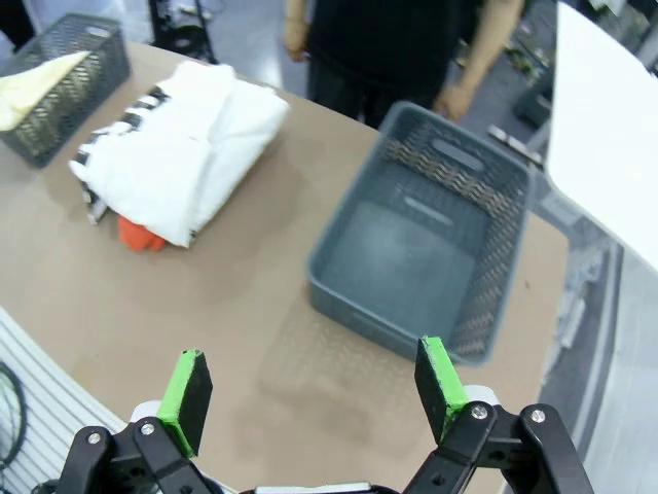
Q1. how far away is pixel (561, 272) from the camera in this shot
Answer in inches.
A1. approx. 22.5 in

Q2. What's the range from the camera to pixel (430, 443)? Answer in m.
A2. approx. 0.447 m

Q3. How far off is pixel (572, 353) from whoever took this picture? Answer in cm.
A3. approx. 144.1 cm

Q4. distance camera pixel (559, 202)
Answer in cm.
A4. approx. 166.1 cm

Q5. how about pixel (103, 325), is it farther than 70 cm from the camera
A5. no

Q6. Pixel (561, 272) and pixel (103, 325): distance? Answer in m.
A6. approx. 0.739 m

